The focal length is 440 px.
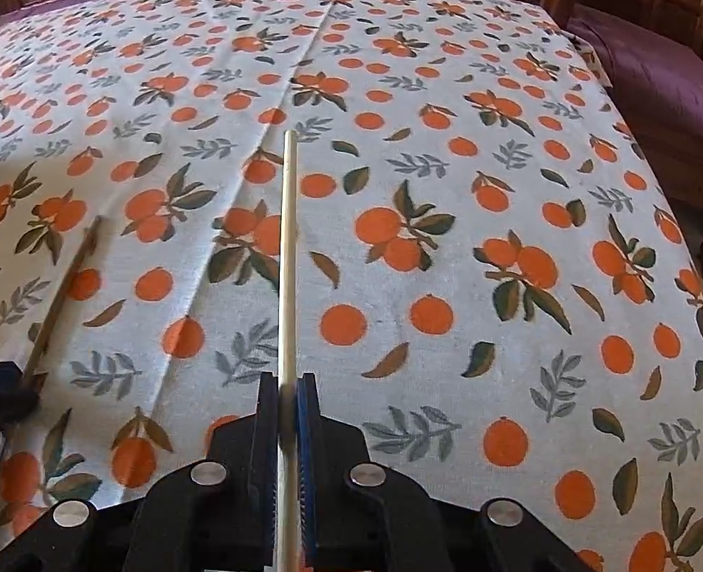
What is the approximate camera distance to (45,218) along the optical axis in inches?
9.16

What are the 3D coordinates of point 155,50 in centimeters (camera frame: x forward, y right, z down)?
(38.1, -19.7, -25.0)

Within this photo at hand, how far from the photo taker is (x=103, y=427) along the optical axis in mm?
160

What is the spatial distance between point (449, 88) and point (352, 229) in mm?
183

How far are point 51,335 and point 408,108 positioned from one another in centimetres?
27.9

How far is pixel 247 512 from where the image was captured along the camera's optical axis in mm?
69

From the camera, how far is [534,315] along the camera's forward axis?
0.669 ft

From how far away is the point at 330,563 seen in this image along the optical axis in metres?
0.07

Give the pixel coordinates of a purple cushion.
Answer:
(675,91)

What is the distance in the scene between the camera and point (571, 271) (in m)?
0.22

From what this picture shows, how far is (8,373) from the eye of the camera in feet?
0.48

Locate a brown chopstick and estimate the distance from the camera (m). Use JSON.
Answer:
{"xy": [65, 291], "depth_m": 0.200}

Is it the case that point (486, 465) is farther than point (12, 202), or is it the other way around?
point (12, 202)

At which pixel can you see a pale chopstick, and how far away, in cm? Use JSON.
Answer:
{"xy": [287, 256], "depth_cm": 15.4}

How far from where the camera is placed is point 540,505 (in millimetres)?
151

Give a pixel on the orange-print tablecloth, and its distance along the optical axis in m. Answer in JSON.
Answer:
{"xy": [432, 156], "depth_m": 0.272}

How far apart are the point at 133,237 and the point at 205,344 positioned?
3.38 inches

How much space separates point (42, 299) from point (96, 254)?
41mm

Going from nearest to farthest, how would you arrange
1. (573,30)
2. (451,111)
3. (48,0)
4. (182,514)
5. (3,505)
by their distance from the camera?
(182,514)
(3,505)
(451,111)
(573,30)
(48,0)

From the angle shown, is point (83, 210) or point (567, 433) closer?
point (567, 433)

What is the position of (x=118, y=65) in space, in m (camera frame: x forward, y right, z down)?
(0.363, -0.231, -0.229)
